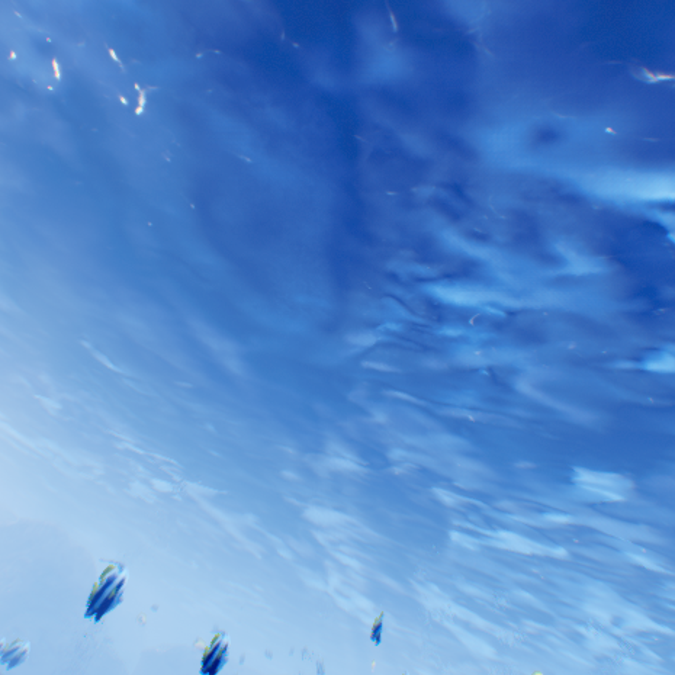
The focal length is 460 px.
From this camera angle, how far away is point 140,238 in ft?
36.9

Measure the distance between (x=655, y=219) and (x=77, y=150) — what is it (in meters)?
11.1

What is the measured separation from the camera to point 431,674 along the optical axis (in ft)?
113

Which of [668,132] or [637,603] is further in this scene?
[637,603]

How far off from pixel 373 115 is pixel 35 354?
18560 millimetres

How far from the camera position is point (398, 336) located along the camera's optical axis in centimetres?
1071

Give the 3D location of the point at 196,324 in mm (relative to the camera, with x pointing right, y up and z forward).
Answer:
(-4103, 421, 13209)

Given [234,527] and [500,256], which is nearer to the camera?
[500,256]

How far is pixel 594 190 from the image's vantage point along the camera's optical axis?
6971 mm

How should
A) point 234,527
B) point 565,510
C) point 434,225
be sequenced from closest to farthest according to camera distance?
point 434,225 < point 565,510 < point 234,527

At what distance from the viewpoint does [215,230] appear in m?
10.2

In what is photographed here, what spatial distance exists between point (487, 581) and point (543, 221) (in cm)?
1622

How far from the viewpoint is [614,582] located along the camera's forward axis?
15639 mm

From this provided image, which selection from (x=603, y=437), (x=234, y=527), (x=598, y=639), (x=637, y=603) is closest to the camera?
(x=603, y=437)

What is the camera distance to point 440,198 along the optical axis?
25.7 feet

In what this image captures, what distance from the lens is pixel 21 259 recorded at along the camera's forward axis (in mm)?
13952

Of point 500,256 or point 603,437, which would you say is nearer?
point 500,256

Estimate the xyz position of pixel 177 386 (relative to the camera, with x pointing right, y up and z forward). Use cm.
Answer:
(-577, -171, 1654)

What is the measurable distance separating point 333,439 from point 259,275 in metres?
6.74

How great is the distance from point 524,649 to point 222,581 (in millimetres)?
24224

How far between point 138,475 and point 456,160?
25440 mm

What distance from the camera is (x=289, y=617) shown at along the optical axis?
39.1 metres

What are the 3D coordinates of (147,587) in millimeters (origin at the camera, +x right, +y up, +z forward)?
(-24028, -30913, 60011)
